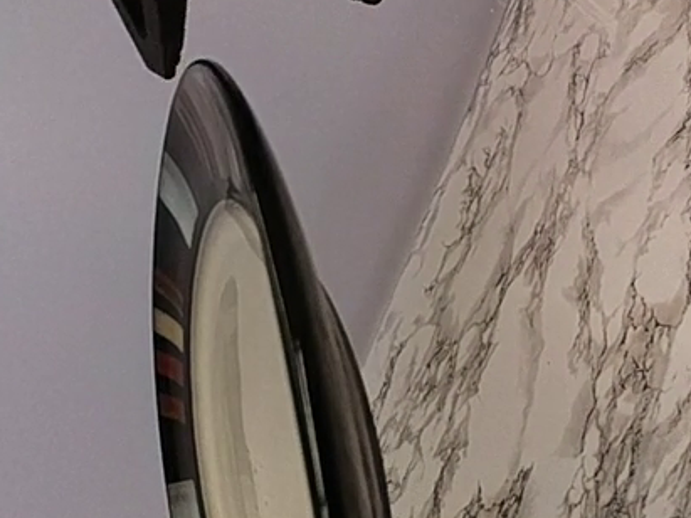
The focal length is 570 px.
> Which one's further back, the surface at (456, 438) or the surface at (32, 115)?
The surface at (32, 115)
> Let me know the depth of the surface at (522, 153).
53.5 cm
> I need to know: is the surface at (209, 12) nearer the camera than the surface at (496, 27) is? (Y/N)
Y
> Which one is less deep in the scene, the surface at (189, 44) or the surface at (686, 515)?
The surface at (686, 515)
